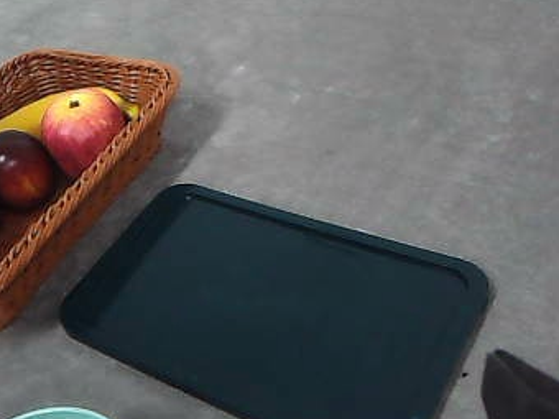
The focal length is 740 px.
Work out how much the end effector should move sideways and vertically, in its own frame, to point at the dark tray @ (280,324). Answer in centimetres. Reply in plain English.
The sideways and vertical offset from the gripper's axis to the dark tray @ (280,324) is 4.6 centimetres to the right and 18.3 centimetres down.
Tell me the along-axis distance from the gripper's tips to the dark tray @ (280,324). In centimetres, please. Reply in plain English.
The axial distance from the jaws to the dark tray @ (280,324) is 32.2 centimetres.
